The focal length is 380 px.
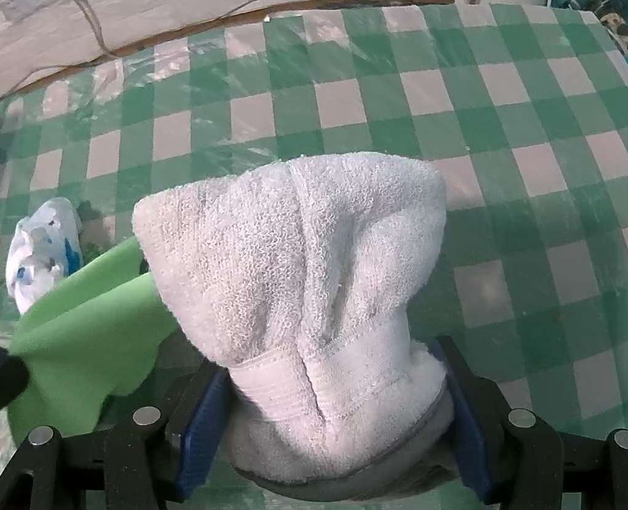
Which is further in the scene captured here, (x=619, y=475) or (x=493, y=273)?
(x=493, y=273)

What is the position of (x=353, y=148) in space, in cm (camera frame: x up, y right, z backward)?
(6.6, 2.4, -23.1)

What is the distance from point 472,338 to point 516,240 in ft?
0.210

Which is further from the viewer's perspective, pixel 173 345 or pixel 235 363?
pixel 173 345

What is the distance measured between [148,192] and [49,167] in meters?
0.110

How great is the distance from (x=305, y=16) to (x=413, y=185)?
0.703 ft

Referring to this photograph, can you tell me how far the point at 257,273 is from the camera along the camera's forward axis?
83mm

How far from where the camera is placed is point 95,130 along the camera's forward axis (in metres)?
0.254

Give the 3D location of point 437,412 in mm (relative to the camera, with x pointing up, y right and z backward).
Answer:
(-39, 30, -86)

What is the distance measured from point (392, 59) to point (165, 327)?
8.72 inches

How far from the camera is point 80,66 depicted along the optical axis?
799mm

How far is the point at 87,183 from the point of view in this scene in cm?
24.5

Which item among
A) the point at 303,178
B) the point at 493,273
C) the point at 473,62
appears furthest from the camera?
the point at 473,62

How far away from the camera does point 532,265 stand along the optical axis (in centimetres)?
19.5

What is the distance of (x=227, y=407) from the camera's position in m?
0.095

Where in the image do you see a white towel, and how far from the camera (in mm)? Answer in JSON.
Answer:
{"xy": [301, 280], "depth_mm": 86}

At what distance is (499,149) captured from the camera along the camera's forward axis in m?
0.217

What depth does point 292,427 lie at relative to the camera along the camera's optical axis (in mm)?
87
